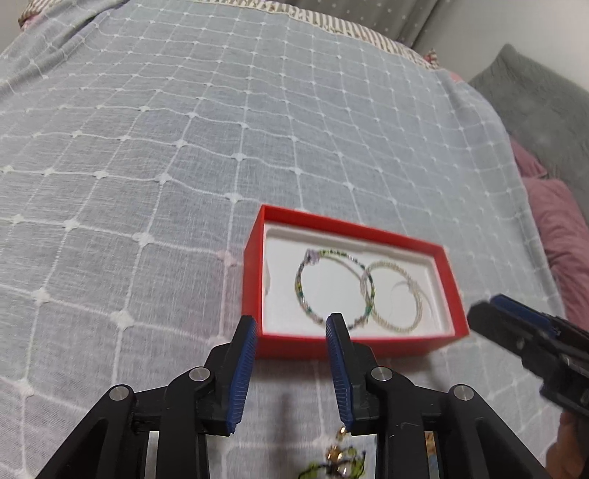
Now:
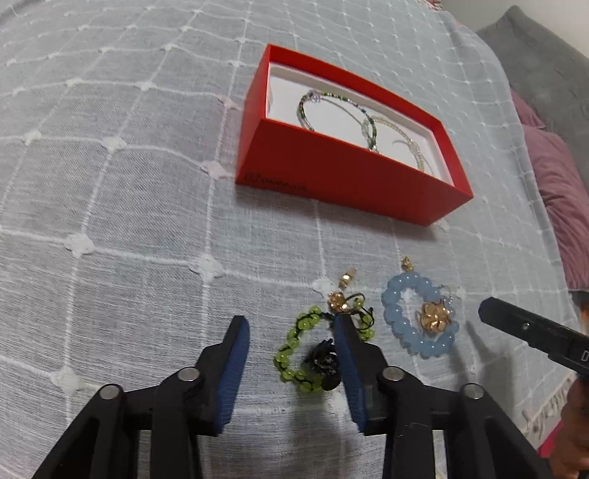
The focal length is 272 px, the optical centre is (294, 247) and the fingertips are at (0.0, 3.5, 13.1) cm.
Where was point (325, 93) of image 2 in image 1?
[323, 251]
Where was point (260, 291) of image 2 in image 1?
[267, 455]
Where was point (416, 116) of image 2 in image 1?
[417, 247]
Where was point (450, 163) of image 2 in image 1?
[450, 297]
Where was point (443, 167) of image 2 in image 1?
[441, 301]
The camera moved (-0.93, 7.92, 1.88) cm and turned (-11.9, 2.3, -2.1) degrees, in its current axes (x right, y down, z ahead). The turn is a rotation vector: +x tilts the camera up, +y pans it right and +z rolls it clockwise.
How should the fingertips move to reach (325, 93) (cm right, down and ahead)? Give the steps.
Match in image 1: (323, 251)
Lens distortion: too large to triangulate
Depth ≈ 18.3 cm
Right of the camera ≈ 2.3 cm
Down from the camera ≈ -11.8 cm
From the fingertips = (right, down, depth) - fingertips = (2.3, -11.8, 18.3) - (0.0, 3.5, 13.1) = (2.3, -15.3, 5.2) cm
Between the fingers? no
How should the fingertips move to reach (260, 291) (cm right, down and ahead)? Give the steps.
Match in image 1: (267, 455)
Lens distortion: too large to triangulate
Depth ≈ 14.3 cm
Right of the camera = (x - centre x) * depth / focal length = (260 - 294) * 14.3 / 272 = -1.8 cm
Down from the camera = (y - centre y) * depth / focal length = (291 - 247) * 14.3 / 272 = 2.3 cm
From the fingertips = (right, down, depth) - fingertips = (-1.8, 2.3, 14.3) - (0.0, 3.5, 13.1) = (-1.8, -1.2, 1.2) cm
Between the fingers? no
